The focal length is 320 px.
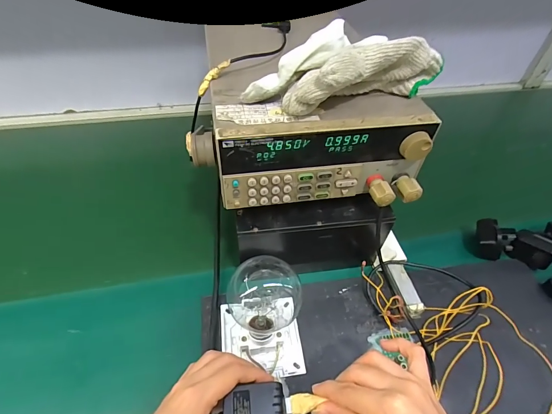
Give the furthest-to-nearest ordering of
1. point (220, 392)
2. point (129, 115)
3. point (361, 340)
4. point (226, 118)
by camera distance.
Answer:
point (129, 115) > point (361, 340) > point (226, 118) > point (220, 392)

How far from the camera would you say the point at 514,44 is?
2.660ft

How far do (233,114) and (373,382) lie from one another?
0.820 feet

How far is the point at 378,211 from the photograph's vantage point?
35.5 cm

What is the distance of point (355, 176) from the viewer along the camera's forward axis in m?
0.34

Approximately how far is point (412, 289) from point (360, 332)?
0.08m

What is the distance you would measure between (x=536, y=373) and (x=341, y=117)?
1.129 ft

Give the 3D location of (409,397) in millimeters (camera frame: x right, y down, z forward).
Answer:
(89, 126, 213)

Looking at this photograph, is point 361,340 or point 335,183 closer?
point 335,183

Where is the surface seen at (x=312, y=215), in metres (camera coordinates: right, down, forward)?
(0.041, 0.009, 0.363)

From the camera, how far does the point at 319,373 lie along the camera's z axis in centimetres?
34.8

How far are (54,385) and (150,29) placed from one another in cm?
157.8

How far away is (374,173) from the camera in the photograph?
0.34 m

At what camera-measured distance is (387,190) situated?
32.4 cm

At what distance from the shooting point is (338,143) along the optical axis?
0.31 m

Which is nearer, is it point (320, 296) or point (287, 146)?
point (287, 146)

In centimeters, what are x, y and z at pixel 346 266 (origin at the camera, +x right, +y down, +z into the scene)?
(9.6, 8.1, 43.7)

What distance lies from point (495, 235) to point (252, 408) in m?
0.38

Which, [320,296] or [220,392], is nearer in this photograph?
[220,392]

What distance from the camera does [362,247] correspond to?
1.395 feet

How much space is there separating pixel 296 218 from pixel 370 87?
156 millimetres

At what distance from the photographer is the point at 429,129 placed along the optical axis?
0.31 meters

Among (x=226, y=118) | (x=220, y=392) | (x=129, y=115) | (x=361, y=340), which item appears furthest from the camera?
(x=129, y=115)
